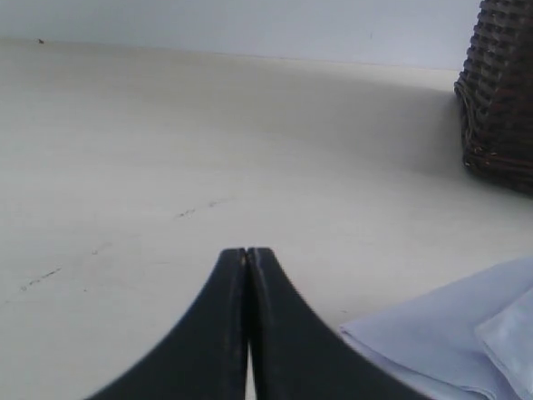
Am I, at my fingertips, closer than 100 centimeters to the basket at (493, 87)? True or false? True
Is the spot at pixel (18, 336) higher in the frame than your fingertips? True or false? False
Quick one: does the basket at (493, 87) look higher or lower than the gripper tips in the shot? Higher
